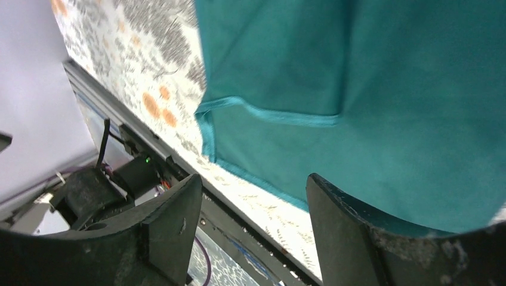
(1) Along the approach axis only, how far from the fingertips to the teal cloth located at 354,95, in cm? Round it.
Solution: 5 centimetres along the approach axis.
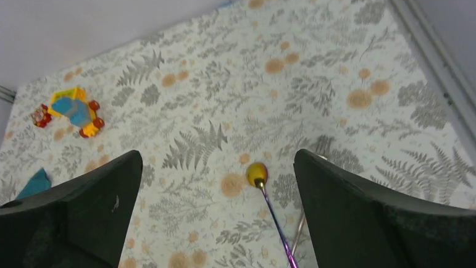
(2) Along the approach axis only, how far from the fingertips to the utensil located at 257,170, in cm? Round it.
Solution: 16 centimetres along the approach axis.
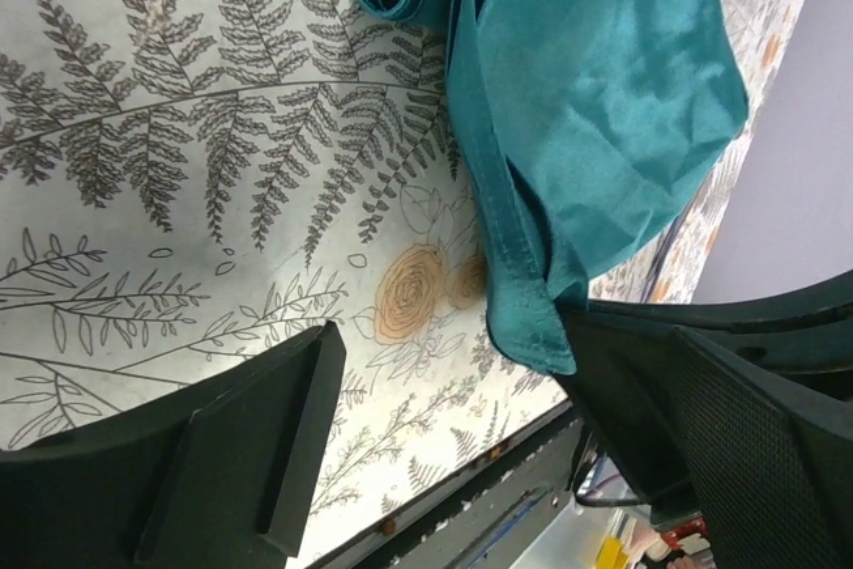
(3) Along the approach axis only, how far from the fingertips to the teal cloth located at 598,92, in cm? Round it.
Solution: 14 centimetres along the approach axis.
